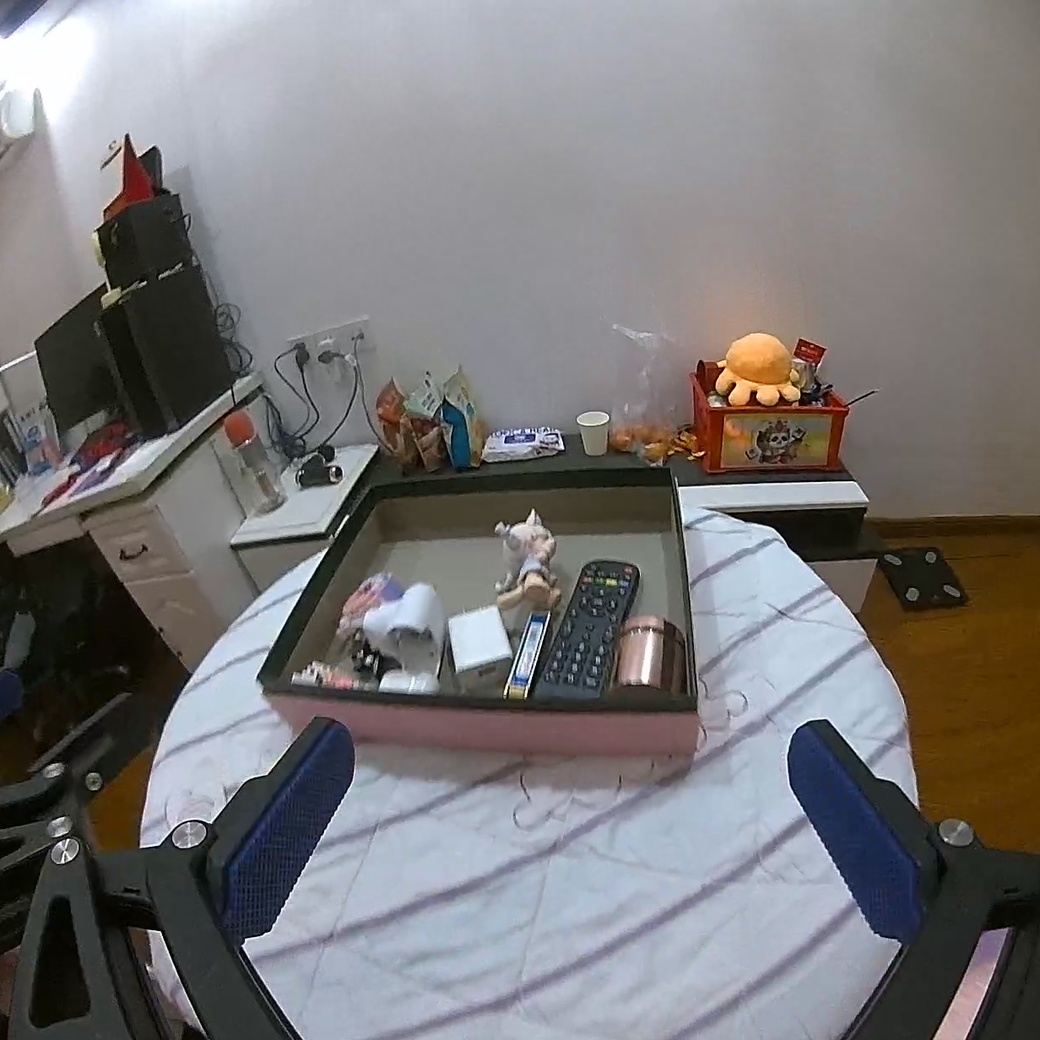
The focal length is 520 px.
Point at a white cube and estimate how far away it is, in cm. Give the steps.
Pixel: (479, 641)
Opposite edges: (452, 657), (511, 647)
Apparent span = √((511 − 452)² + (657 − 647)²) = 60 px
Real span ≈ 4.1 cm
Depth = focal length × real span ÷ apparent span = 520 × 4.1 ÷ 60 = 35.5 cm
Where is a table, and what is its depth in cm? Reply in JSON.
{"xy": [577, 884], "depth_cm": 24.2}
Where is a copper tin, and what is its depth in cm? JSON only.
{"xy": [652, 652], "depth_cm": 30.1}
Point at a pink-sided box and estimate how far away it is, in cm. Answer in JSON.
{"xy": [492, 728], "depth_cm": 29.1}
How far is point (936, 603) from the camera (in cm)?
122.9
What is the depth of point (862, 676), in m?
0.314
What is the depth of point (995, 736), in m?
0.909
